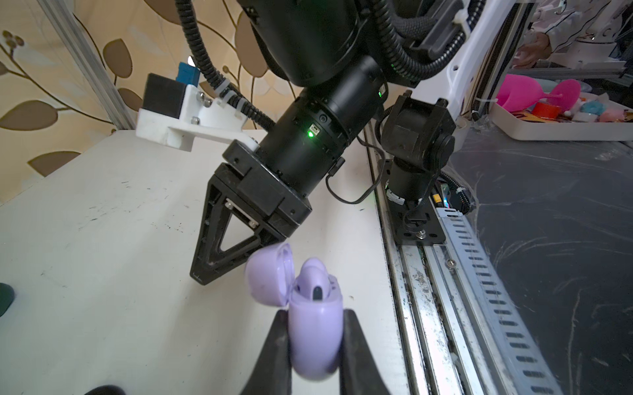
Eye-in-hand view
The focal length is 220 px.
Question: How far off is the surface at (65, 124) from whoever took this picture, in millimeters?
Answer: 542 mm

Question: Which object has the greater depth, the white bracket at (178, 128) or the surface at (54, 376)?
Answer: the surface at (54, 376)

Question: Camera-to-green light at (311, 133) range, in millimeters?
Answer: 159 mm

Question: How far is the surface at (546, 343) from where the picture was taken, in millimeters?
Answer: 223 mm

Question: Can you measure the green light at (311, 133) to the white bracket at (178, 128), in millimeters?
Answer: 97 mm

